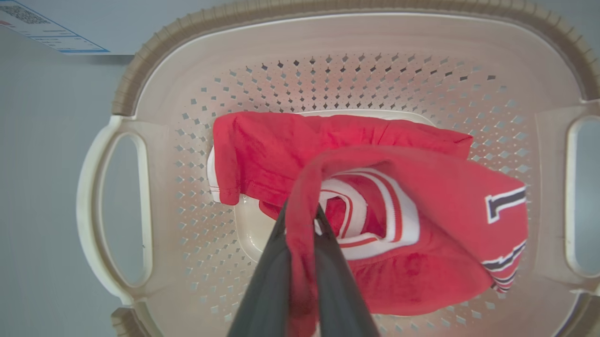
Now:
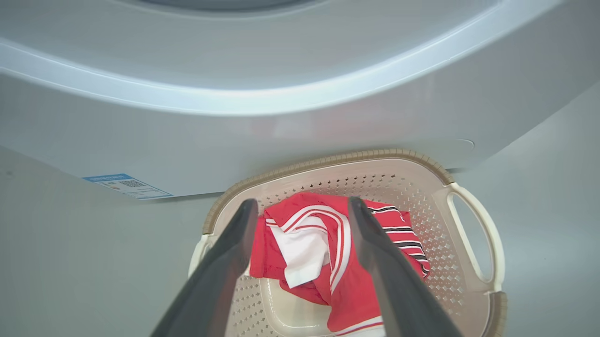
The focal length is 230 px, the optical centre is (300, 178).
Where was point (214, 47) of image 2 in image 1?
out of view
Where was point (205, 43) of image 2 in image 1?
out of view
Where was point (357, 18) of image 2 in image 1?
out of view
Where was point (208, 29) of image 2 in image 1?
out of view
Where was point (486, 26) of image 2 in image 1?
out of view
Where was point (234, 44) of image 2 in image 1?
out of view
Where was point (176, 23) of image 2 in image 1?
out of view
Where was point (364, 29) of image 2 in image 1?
out of view
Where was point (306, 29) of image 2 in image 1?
out of view
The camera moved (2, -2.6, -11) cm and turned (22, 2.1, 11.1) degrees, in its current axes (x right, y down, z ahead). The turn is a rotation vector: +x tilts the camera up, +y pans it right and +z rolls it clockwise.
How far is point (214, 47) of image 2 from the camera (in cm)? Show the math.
Match in image 1: out of view, so can't triangulate
Depth by eye ≈ 16.6 cm
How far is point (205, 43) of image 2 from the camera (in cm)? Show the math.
Match in image 1: out of view, so can't triangulate
Depth by eye ≈ 16.3 cm
